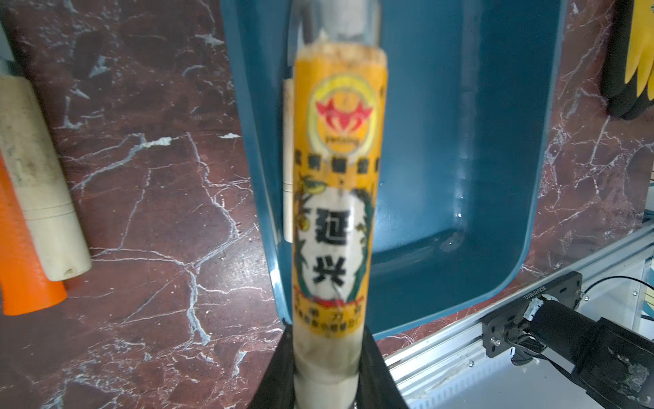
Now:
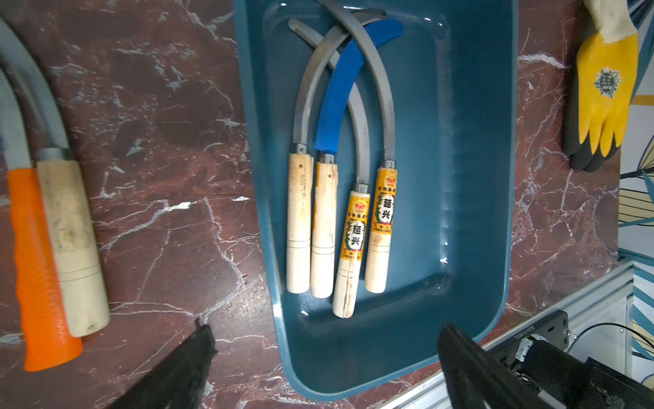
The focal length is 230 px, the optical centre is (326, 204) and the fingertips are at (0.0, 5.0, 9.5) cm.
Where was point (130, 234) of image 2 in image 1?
[105, 173]
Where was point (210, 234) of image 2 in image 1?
[197, 176]
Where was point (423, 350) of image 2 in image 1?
[428, 306]
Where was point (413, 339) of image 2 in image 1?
[417, 296]
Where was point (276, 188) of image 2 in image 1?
[268, 123]
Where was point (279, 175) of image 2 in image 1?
[272, 106]
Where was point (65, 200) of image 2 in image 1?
[17, 125]
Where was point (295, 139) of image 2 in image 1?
[289, 62]
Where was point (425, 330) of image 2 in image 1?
[431, 287]
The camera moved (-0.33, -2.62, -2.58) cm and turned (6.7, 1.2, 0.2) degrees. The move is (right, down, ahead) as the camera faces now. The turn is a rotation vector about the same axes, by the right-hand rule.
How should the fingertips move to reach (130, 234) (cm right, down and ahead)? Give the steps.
Match in image 1: (105, 173)
Lens distortion: small
Corrected for the turn = (105, 173) rotated by (-6.7, -1.2, -0.2) degrees = (97, 201)
Disparity in x = 97 - 130 = -33 px
Pixels from centre = 97 - 326 = -229 px
Depth = (focal length * move right - pixels from centre * move ahead) / disparity = (230 * (-0.33) - (-229) * (-2.58)) / (-33) = (-75.9 - 590.82) / (-33) = -666.72 / (-33) = 20.2 cm
Right of the camera ≈ -17.3 cm
Down from the camera ≈ 2.5 cm
From the fingertips = (right, down, depth) - fingertips = (-17.3, 2.5, 20.2) - (0.0, 5.0, 9.5) = (-17.3, -2.5, 10.7) cm
Is that point where the fingertips would close? no
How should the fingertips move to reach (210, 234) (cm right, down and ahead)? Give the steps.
Match in image 1: (197, 176)
Lens distortion: small, but non-square pixels can throw off triangulation
Depth ≈ 22.0 cm
Right of the camera ≈ -11.1 cm
Down from the camera ≈ 2.7 cm
From the fingertips = (right, down, depth) - fingertips = (-11.1, 2.7, 22.0) - (0.0, 5.0, 9.5) = (-11.1, -2.3, 12.5) cm
Is that point where the fingertips would close? no
